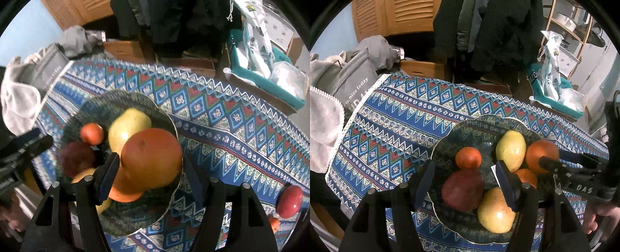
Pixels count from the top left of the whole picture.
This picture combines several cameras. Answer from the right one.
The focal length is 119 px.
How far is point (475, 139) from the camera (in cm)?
25.2
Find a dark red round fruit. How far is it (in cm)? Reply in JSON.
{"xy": [463, 191], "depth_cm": 15.1}
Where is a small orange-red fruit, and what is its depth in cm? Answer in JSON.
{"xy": [468, 157], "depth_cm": 19.9}
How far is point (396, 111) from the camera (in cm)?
26.1
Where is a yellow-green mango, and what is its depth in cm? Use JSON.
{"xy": [511, 148], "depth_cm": 19.9}
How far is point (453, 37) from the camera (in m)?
0.377
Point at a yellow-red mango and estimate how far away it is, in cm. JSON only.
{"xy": [494, 212], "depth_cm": 13.7}
